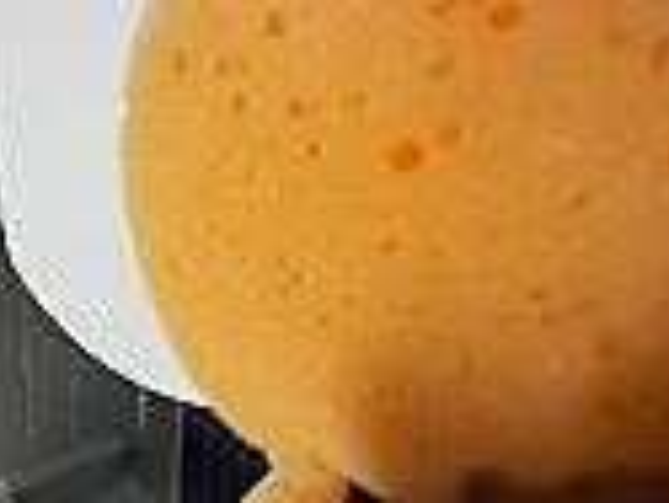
Please give distance of the white lid near (61, 173) from the spot at (131, 345). Give it in inches. Round it. Format: JSON

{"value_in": 6}

What's the z-distance of the spot at (50, 40) from the camera? Give it in inches. Round it. Format: JSON

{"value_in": 14}

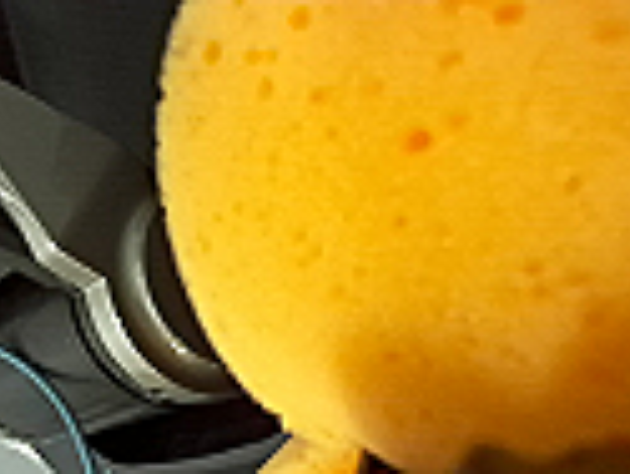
Please give distance of the spot at (118, 47) from the spot at (108, 239). Give it in inches. Round it. Format: JSON

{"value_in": 7}

What's the z-distance of the spot at (118, 47) from the camera? Give it in inches. Round it. Format: JSON

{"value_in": 13}

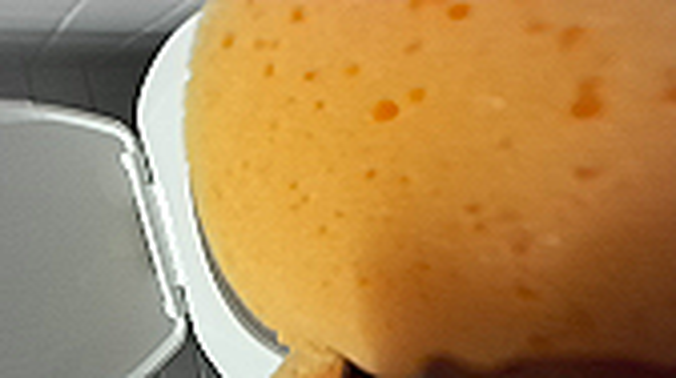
Please give distance of the spot at (82, 78) from the spot at (126, 195). Give it in inches. Round it. Format: JSON

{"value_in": 15}

What's the z-distance of the spot at (102, 134) from the camera? Give it in inches. Round it. Format: JSON

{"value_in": 16}

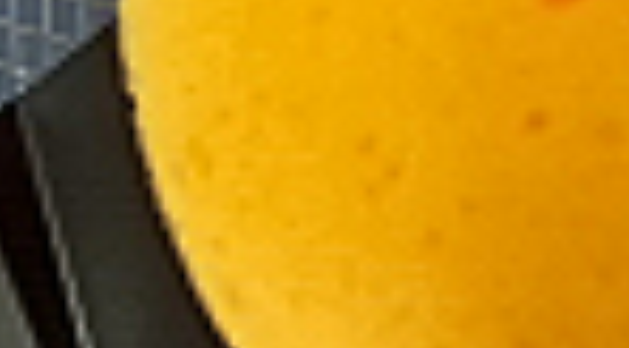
Please give distance of the spot at (97, 335) from the spot at (29, 224). Give it in inches. Round it. Format: JSON

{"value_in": 4}

What's the z-distance of the spot at (97, 335) from the camera? Give it in inches. Round it. Format: JSON

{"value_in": 20}

